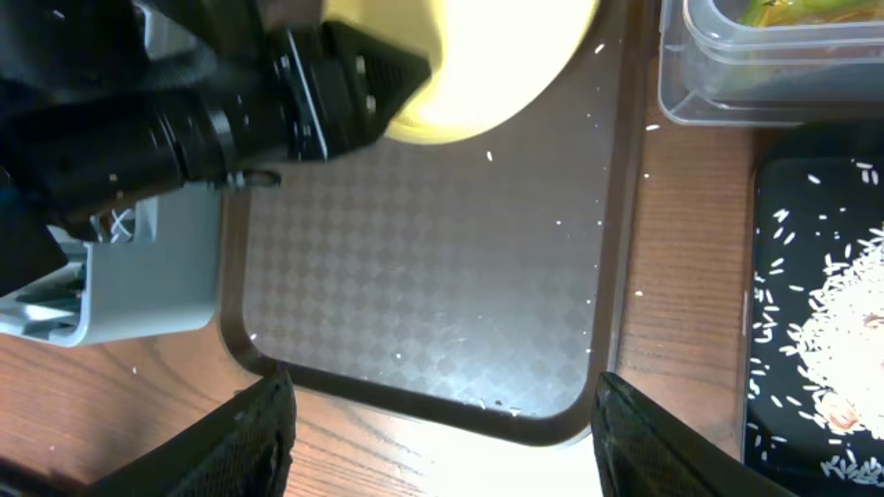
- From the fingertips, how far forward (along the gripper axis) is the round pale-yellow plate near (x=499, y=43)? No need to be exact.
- about 24 cm
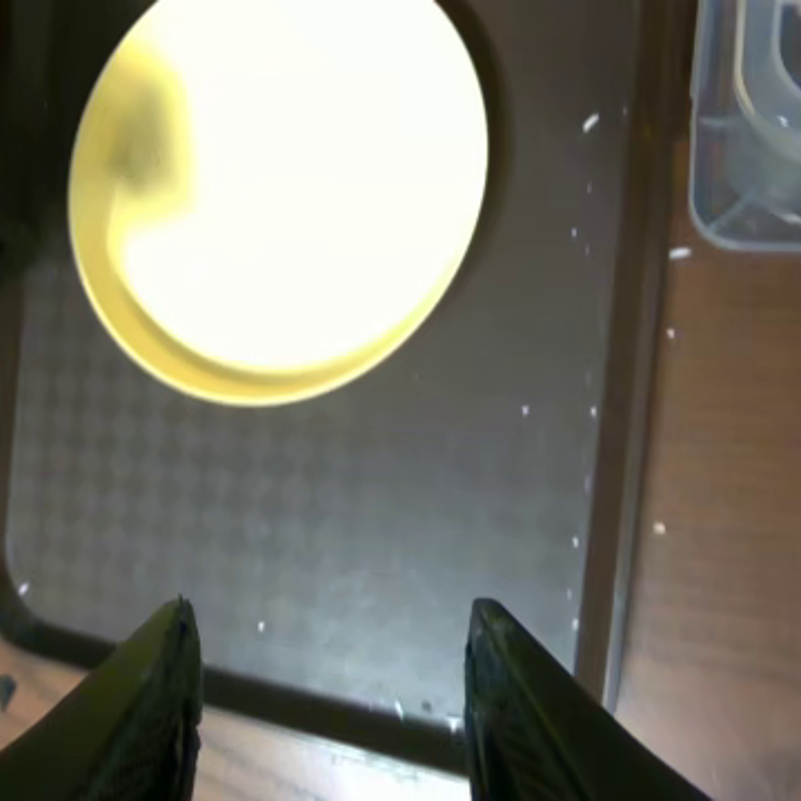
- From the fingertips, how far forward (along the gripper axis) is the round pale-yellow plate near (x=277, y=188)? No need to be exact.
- about 25 cm
